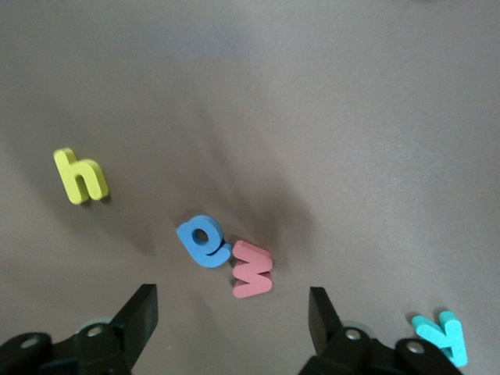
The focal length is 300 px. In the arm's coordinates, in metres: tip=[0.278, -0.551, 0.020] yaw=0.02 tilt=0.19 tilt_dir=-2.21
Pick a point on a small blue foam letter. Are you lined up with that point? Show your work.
Small blue foam letter: pixel (211, 251)
Where the gripper would land: (240, 282)
Gap right in the picture ≈ -0.017 m
Gap up in the picture ≈ 0.020 m
Picture right, in the arm's axes = (cos(yaw), sin(yaw)) = (cos(0.02), sin(0.02)) = (1.000, 0.020)
Picture up, in the arm's axes = (-sin(yaw), cos(yaw)) = (-0.020, 1.000)
Move = gap right · picture right + gap up · picture up = -0.017 · (1.000, 0.020) + 0.020 · (-0.020, 1.000) = (-0.017, 0.020) m
Goal = tip + move = (0.278, -0.551) + (-0.017, 0.020) = (0.261, -0.531) m
Distance to move = √((-0.017)² + 0.020²) = 0.026 m
Lined up (within 0.02 m)? 0.026 ≥ 0.02, so no
